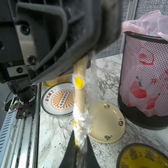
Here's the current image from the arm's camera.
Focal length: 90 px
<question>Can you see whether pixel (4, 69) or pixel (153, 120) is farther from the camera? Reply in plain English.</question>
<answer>Pixel (153, 120) is deeper.</answer>
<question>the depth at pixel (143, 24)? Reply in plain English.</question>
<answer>The camera is 316 mm from pixel (143, 24).</answer>
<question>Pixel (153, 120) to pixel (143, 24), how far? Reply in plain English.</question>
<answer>Around 291 mm.</answer>
